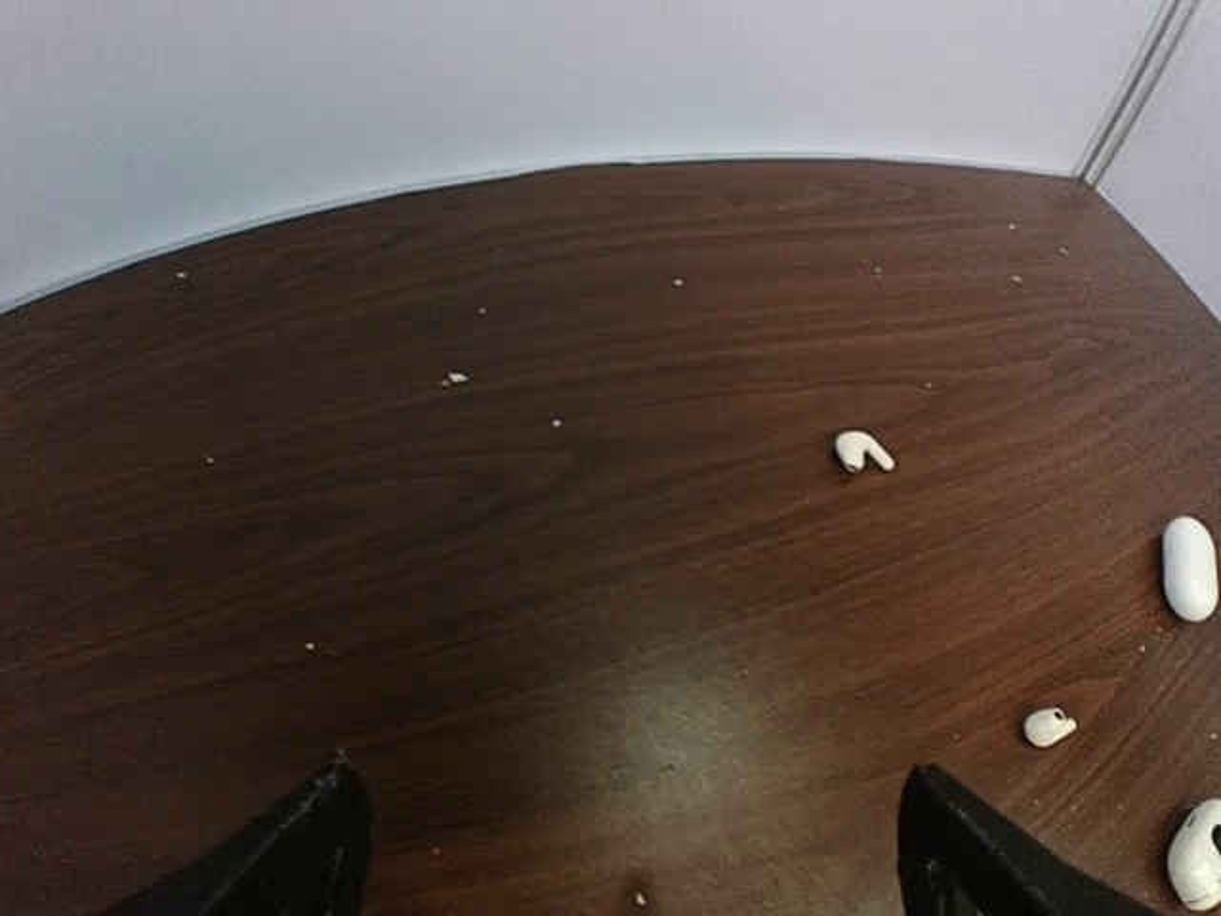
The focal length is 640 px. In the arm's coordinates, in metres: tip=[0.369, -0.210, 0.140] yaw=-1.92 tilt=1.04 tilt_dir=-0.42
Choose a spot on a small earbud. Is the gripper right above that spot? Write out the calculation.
Small earbud: at (1044, 726)
Spot straight below the gripper: (589, 844)
Error right in the image ≈ 0.193 m
Error up in the image ≈ 0.032 m
Image right, in the arm's axes = (cos(yaw), sin(yaw)) = (cos(-1.92), sin(-1.92)) = (-0.342, -0.940)
Image up, in the arm's axes = (-sin(yaw), cos(yaw)) = (0.940, -0.342)
Move = error right * image right + error up * image up = 0.193 * (-0.342, -0.940) + 0.032 * (0.940, -0.342) = (-0.036, -0.192) m
Goal = tip + move = (0.369, -0.210) + (-0.036, -0.192) = (0.333, -0.402) m
Length of the move = sqrt((-0.036)^2 + (-0.192)^2) = 0.195 m
Lined up (within 0.02 m)? 0.195 >= 0.02, so no
